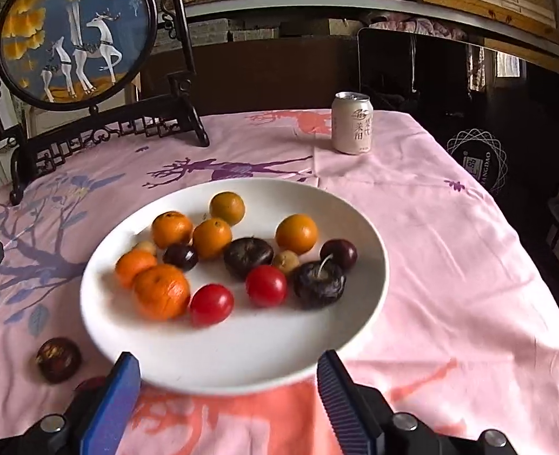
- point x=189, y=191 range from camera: 14 inches
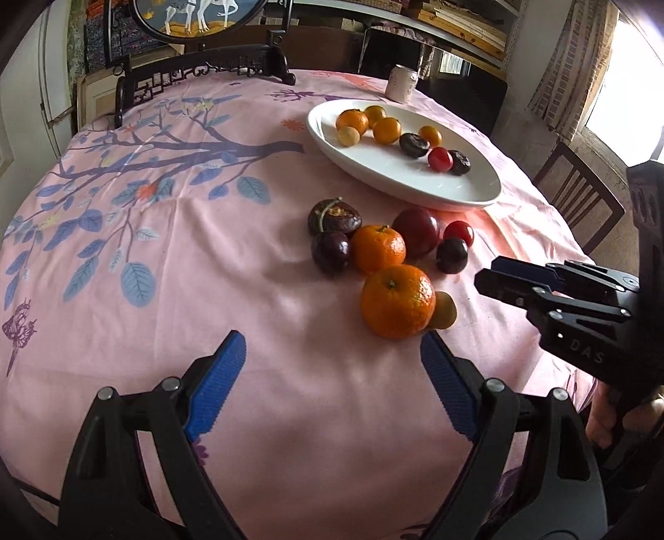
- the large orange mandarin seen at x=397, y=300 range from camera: 5 inches
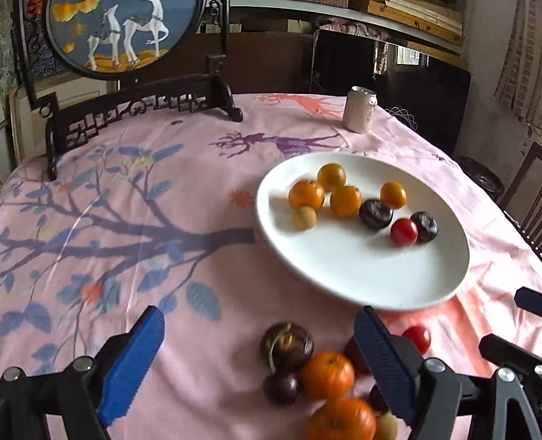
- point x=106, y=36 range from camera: 13 inches
